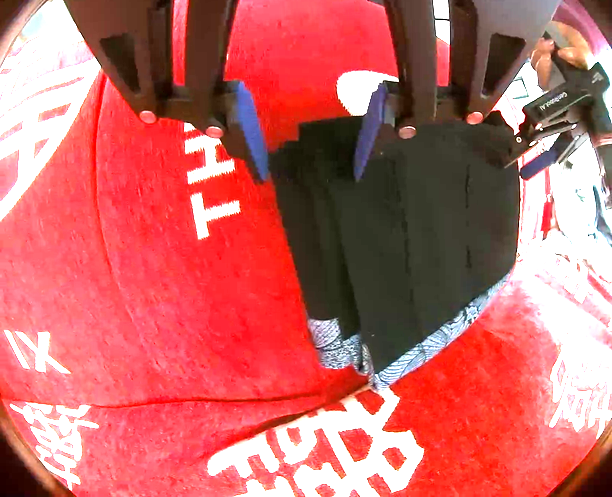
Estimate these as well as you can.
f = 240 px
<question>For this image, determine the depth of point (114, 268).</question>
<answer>5.3 inches</answer>
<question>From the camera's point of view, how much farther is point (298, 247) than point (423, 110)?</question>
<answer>3.6 inches</answer>
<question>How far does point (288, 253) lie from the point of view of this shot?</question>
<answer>6.6 inches</answer>
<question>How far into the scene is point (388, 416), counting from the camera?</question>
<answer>6.1 inches</answer>
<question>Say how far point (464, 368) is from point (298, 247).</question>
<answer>8.6 inches</answer>
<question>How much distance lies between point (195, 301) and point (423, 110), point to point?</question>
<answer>6.8 inches</answer>
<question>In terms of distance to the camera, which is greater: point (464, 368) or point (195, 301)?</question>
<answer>Point (464, 368)</answer>
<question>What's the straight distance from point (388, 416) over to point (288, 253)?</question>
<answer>6.6 inches</answer>
